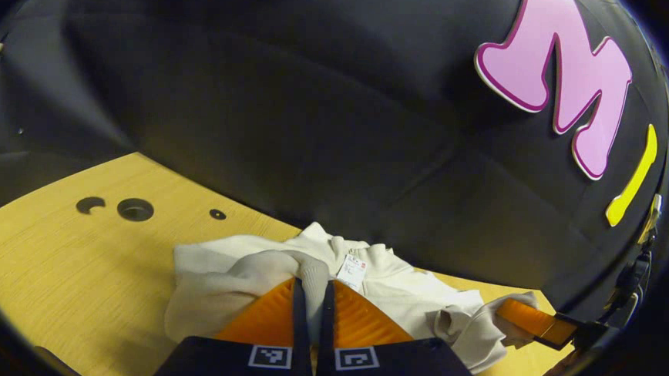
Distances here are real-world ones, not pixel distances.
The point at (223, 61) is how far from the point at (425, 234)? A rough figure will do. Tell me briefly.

About 38 cm.

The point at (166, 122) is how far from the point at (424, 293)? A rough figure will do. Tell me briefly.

About 49 cm.

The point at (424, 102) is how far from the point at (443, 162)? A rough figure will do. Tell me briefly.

About 9 cm.

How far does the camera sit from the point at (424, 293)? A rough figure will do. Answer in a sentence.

The camera is 35 cm from the point at (424, 293).

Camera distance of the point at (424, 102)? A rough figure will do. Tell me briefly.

About 23 cm from the camera.

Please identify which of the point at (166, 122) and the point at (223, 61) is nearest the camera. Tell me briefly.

Going with the point at (223, 61).

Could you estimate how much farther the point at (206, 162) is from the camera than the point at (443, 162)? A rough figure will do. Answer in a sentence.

The point at (206, 162) sits 5 cm further back.

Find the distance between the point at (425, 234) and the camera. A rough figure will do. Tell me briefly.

Roughly 35 cm from the viewpoint.

